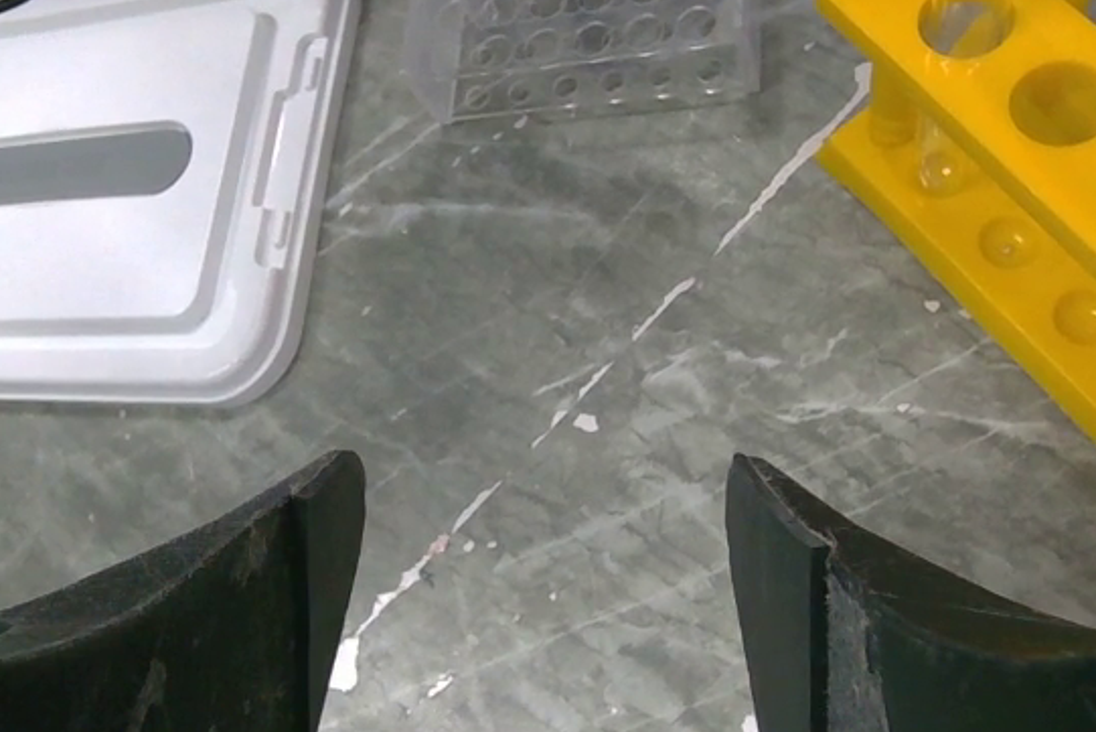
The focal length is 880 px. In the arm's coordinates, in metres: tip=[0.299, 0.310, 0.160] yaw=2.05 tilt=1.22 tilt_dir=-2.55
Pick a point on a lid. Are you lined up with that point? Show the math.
Lid: pixel (69, 254)
Spot straight below the gripper: (696, 569)
Gap right in the image: about -0.274 m
Gap up in the image: about 0.142 m
Image right, in the arm's axes = (cos(yaw), sin(yaw)) = (cos(2.05), sin(2.05)) = (-0.461, 0.887)
Image up, in the arm's axes = (-sin(yaw), cos(yaw)) = (-0.887, -0.461)
Move = gap right * image right + gap up * image up = -0.274 * (-0.461, 0.887) + 0.142 * (-0.887, -0.461) = (0.000, -0.308) m
Goal = tip + move = (0.299, 0.310) + (0.000, -0.308) = (0.299, 0.002) m
Distance to move = sqrt(0.000^2 + (-0.308)^2) = 0.308 m
Lined up (within 0.02 m)? 0.308 >= 0.02, so no
